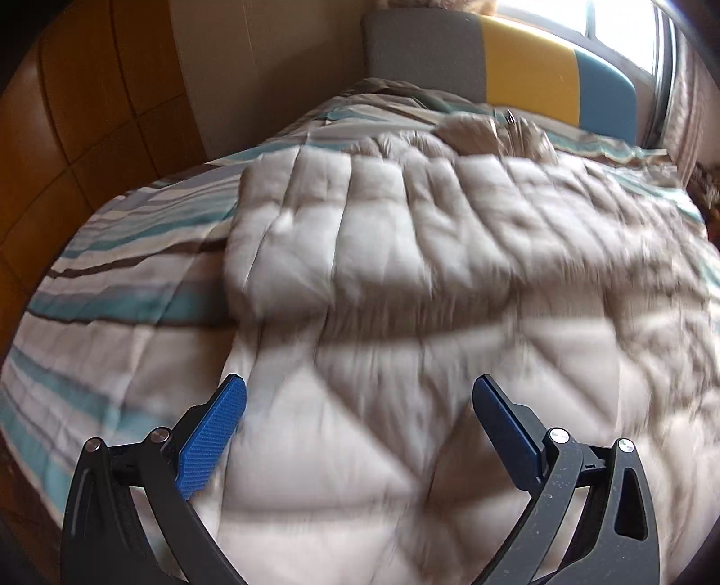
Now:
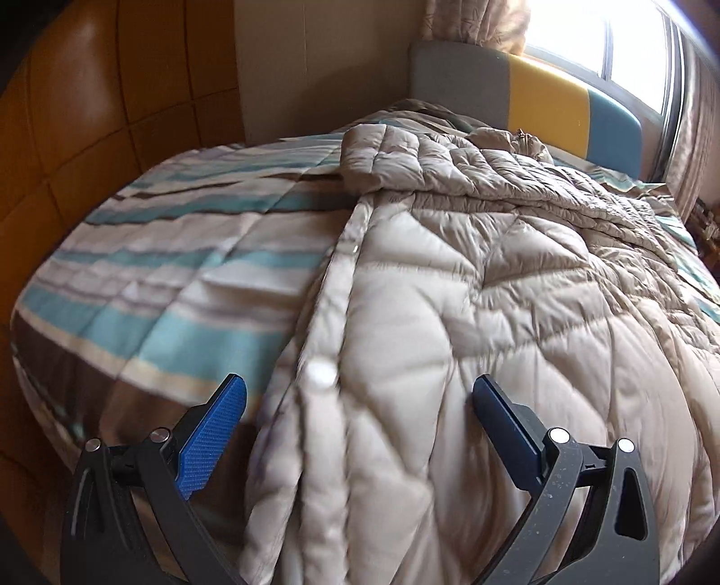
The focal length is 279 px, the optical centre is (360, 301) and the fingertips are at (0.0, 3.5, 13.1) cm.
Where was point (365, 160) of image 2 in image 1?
[249, 245]
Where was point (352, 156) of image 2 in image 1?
[237, 232]
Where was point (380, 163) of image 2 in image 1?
[265, 256]
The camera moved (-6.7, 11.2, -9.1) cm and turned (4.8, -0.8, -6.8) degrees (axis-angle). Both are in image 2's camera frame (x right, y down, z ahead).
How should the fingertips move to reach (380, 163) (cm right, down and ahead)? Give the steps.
Match in image 1: (265, 256)
Lens distortion: too large to triangulate
Depth by eye: about 24.2 cm
Right of the camera: about 1.9 cm
Down from the camera: about -13.2 cm
From the fingertips = (right, down, depth) - fingertips = (1.9, -13.2, 24.2) - (0.0, 3.5, 13.1) = (1.9, -16.7, 11.1) cm
Between the fingers? no
